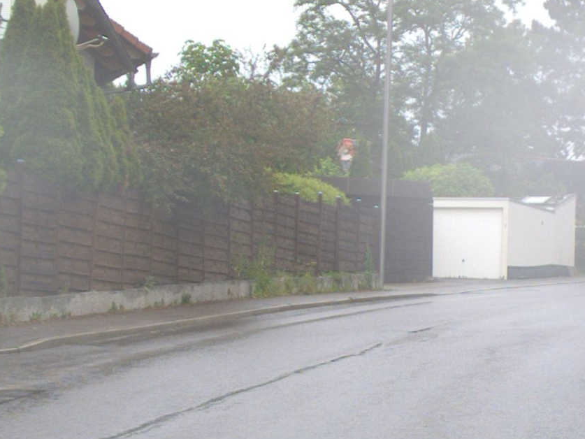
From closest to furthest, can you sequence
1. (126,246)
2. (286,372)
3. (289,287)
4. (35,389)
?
1. (35,389)
2. (286,372)
3. (126,246)
4. (289,287)

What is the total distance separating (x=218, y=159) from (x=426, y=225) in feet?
89.6

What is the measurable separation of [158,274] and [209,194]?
2.74 metres

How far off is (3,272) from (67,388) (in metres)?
10.2

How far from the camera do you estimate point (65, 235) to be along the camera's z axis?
35875mm

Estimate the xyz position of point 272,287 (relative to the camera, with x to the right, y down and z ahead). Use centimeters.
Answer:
(-39, 138, 4891)

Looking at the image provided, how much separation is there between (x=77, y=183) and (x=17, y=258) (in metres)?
3.14

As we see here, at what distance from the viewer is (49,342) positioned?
96.6 feet

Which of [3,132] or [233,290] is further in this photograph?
[233,290]

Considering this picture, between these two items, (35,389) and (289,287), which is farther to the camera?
(289,287)

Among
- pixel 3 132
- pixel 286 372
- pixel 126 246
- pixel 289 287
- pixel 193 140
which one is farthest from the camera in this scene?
pixel 289 287

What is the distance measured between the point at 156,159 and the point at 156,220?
113cm

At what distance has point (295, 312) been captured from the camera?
43.1 meters

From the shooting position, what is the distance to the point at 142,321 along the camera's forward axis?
3646 centimetres

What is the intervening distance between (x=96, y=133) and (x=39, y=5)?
5326 mm

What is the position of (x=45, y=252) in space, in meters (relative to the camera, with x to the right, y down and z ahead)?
(-3.58, 0.47, 34.70)

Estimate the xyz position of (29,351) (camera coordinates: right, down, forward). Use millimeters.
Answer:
(-3133, 1563, 28627)

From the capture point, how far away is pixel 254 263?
47.9 metres

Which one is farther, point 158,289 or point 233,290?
point 233,290

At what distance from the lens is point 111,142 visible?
121 ft

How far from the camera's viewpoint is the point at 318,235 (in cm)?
5338

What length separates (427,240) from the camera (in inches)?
2750

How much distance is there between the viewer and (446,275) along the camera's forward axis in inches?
2755
